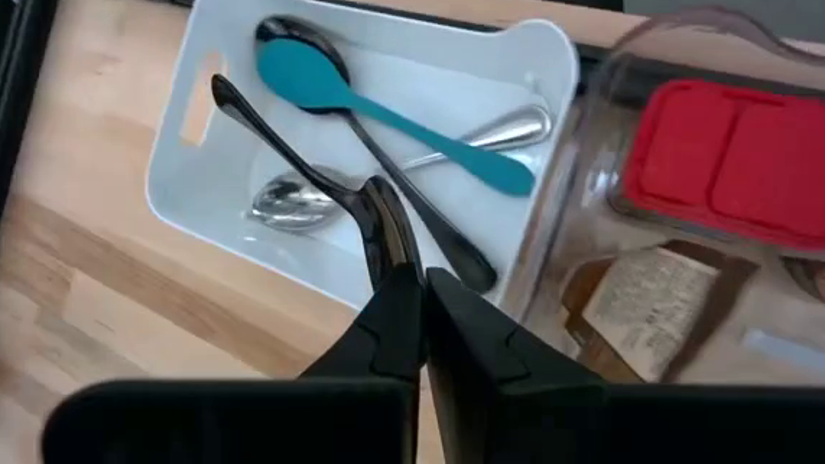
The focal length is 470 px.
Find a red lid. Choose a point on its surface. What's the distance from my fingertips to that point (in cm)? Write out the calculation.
Where the fingertips would meet: pixel (426, 287), depth ≈ 10.9 cm
Red lid: pixel (734, 161), depth ≈ 15.7 cm
Ahead = object depth - fingertip depth = 15.7 - 10.9 = 4.8 cm
Right of the fingertips ≈ 10.9 cm
Down from the fingertips ≈ -3.4 cm
Straight-line distance = sqrt(ahead^2 + right^2 + down^2) = sqrt(4.8^2 + 10.9^2 + (-3.4)^2) = 12.4 cm
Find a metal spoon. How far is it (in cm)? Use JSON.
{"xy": [301, 204], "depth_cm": 29.8}
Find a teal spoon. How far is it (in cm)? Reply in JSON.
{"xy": [380, 109], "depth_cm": 28.0}
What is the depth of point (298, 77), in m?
0.286
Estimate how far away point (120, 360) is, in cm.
36.4
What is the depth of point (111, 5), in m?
0.388
